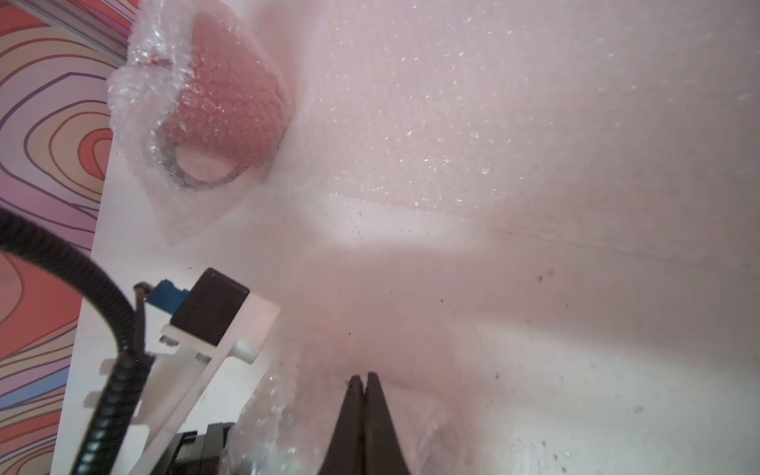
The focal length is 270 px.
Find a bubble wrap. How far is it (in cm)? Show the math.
Location: (199, 99)
Endpoints: (119, 144), (272, 62)
Span in the image = sqrt((272 - 119)**2 + (144 - 62)**2) = 174 px
Real span ~ 12.3 cm
Depth = focal length * real span / span in the image = 270 * 12.3 / 174 = 19.1 cm
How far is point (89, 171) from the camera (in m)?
0.474
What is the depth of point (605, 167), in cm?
13.7
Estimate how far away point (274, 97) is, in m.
0.220
